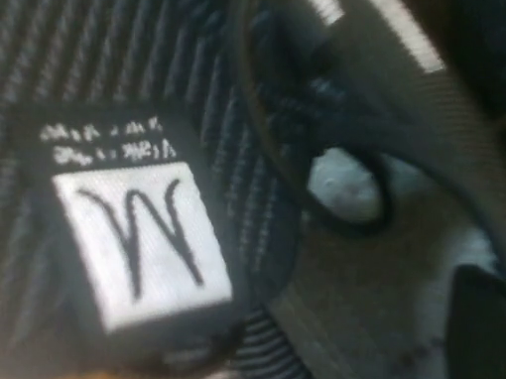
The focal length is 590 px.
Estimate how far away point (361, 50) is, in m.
0.127
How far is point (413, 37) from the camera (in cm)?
13.1
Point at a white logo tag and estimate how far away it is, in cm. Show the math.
Location: (144, 234)
Opposite edges: (82, 259), (206, 215)
Apparent size = √((206 - 82)² + (259 - 215)²) = 132 px
Physical size ≈ 2.4 cm
Depth = focal length · physical size / apparent size = 590 · 2.4 / 132 = 10.7 cm
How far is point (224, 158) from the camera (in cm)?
12.6
